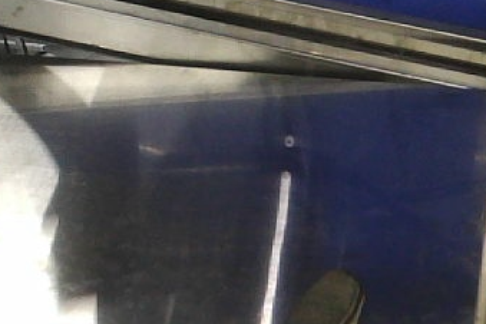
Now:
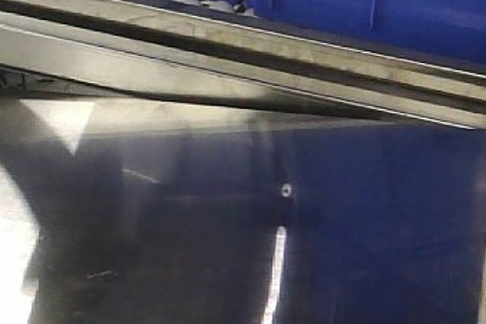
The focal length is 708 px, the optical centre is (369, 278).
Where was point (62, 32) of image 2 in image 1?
[91, 2]
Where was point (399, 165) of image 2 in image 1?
[408, 121]
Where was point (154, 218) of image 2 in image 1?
[184, 167]
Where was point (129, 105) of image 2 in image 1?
[154, 70]
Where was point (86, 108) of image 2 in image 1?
[114, 73]
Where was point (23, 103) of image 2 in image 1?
[53, 70]
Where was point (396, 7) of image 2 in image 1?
out of view
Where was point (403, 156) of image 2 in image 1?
[411, 114]
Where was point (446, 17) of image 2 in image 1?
out of view
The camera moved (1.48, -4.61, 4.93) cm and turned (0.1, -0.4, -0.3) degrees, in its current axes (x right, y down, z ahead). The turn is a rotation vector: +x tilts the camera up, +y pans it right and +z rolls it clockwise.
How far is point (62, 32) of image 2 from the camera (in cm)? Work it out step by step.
Match in image 1: (91, 2)
Lens distortion: small
Without the rotation = (91, 2) rotated by (-0.1, 0.4, 0.3) degrees = (98, 3)
Shift in x = 98 - 62 = 36 px
Pixels from centre = 98 - 369 = -271 px
Depth = (focal length × move right - pixels from centre × move ahead) / shift = (708 × 1.48 - (-271) × 4.93) / 36 = (1047.84 - (-1336.03)) / 36 = 2383.87 / 36 = 66.2 cm
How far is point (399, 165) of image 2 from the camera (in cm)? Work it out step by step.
Match in image 1: (408, 121)
Lens distortion: small
Without the rotation = (408, 121) rotated by (-0.1, 0.4, 0.3) degrees = (414, 122)
Shift in y = 122 - 165 = -43 px
Pixels from centre = 122 - 278 = -156 px
Depth = (focal length × move down - pixels from centre × move ahead) / shift = (708 × (-4.61) - (-156) × 4.93) / (-43) = (-3263.88 - (-769.08)) / (-43) = -2494.8 / (-43) = 58.0 cm
